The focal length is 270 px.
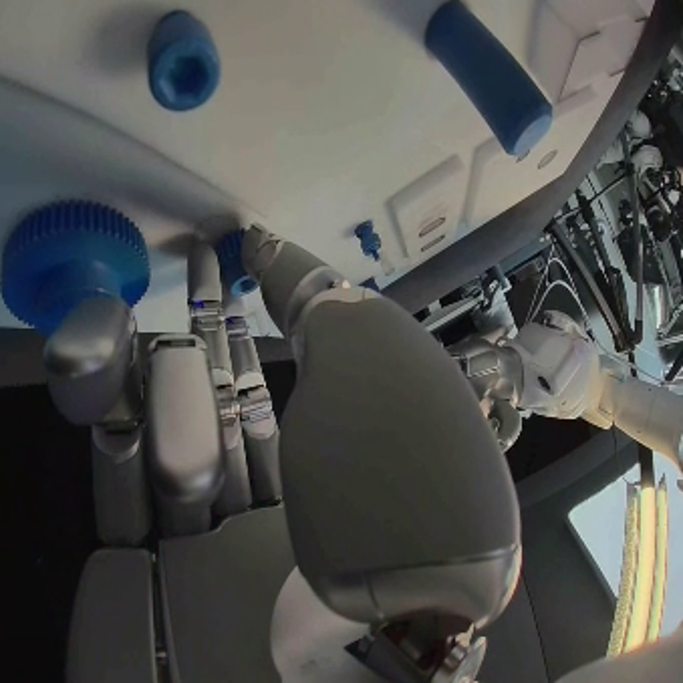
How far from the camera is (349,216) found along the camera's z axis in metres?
0.160

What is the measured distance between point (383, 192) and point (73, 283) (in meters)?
0.157

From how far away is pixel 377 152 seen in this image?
0.119 meters

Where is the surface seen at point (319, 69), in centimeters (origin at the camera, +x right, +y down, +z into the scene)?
(-0.4, -6.7, 6.8)

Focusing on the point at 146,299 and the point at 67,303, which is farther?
the point at 146,299

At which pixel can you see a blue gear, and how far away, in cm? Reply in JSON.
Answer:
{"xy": [71, 256], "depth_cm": 5.9}

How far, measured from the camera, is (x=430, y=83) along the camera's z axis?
0.301 feet

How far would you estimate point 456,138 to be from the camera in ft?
0.442

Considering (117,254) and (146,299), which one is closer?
(117,254)

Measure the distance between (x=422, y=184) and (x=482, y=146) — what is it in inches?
1.92

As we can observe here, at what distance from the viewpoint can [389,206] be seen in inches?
6.73

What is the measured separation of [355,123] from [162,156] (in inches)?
2.86

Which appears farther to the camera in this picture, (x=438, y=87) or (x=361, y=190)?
(x=361, y=190)

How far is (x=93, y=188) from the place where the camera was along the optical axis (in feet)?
0.190

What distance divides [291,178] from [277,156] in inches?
0.61

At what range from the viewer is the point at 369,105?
9.1 centimetres

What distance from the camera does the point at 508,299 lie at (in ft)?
4.728

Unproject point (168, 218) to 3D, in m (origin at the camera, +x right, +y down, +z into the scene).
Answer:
(-0.068, -0.040, 0.090)
